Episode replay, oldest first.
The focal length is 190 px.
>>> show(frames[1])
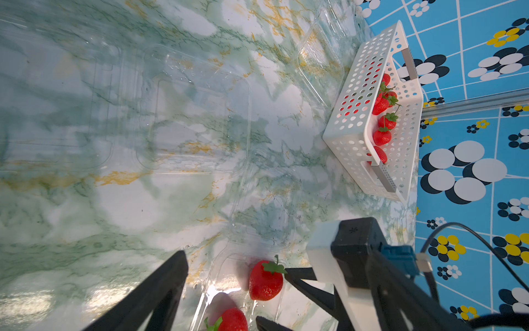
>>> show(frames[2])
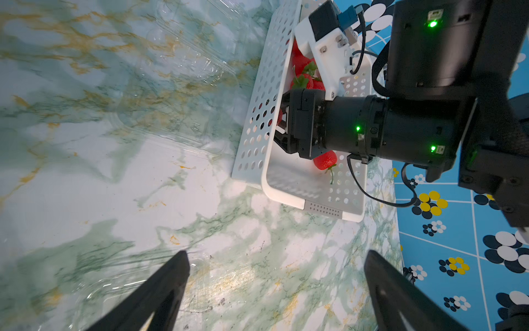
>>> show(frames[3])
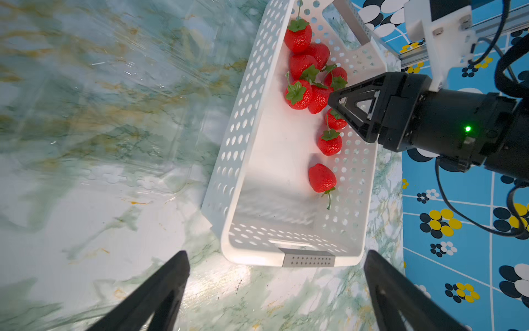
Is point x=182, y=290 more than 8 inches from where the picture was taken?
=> No
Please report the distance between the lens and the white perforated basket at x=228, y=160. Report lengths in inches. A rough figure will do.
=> 7
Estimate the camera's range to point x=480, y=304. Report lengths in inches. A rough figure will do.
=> 20
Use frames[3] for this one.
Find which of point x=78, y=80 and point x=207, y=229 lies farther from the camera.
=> point x=207, y=229
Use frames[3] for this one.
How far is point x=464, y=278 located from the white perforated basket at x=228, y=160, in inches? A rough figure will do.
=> 29
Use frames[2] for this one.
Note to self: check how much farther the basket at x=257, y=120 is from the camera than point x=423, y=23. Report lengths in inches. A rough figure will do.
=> 4
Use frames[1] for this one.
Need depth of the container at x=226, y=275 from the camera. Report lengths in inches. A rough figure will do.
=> 8
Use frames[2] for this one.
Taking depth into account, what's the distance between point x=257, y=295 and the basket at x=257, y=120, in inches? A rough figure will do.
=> 9
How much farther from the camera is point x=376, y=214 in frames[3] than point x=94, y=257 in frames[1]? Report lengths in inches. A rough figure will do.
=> 12
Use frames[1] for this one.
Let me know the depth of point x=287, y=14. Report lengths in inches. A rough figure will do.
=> 11
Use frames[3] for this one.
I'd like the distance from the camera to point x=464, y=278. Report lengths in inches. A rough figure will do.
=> 21
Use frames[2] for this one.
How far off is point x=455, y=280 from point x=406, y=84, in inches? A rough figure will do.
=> 30
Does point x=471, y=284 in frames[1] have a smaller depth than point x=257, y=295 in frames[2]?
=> No
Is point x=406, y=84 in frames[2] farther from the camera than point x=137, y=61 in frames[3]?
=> No
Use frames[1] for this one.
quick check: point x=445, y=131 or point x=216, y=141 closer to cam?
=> point x=216, y=141
